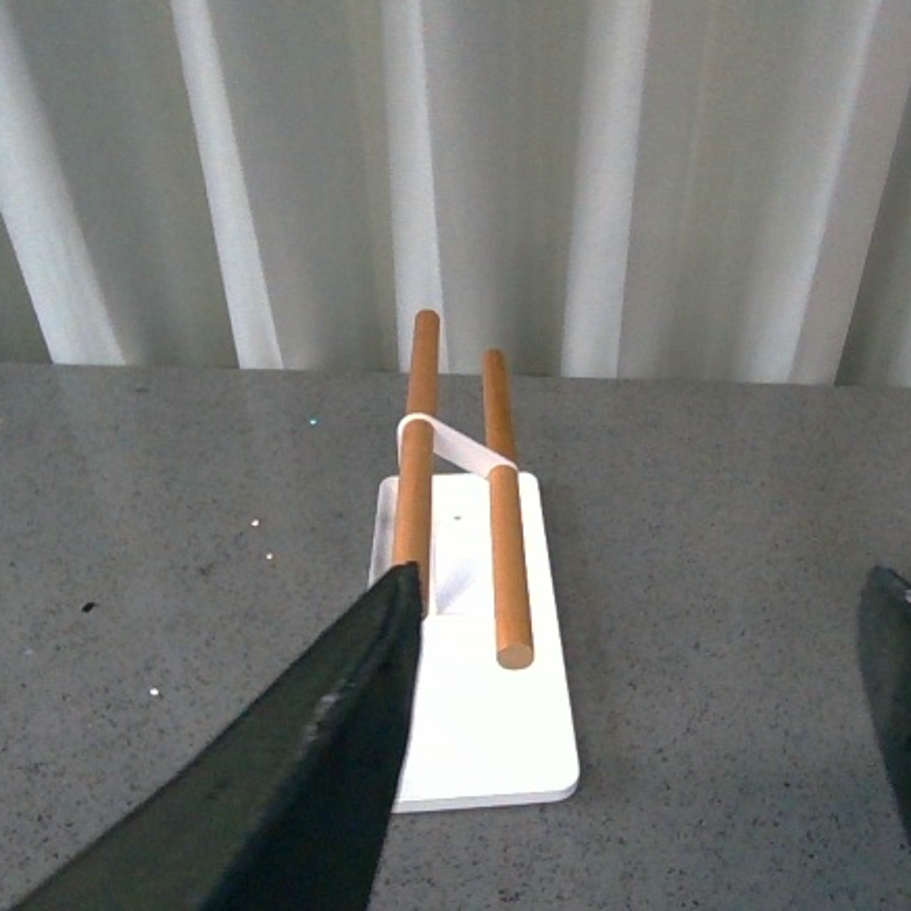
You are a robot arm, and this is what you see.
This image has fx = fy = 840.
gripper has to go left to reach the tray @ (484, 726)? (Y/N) Y
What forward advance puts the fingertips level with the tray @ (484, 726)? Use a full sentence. The approach depth from the fingertips to the tray @ (484, 726) is about 20.8 cm.
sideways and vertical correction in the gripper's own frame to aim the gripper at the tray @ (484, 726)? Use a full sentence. The alignment correction needed for the tray @ (484, 726) in the gripper's frame is 4.5 cm left and 27.1 cm down.
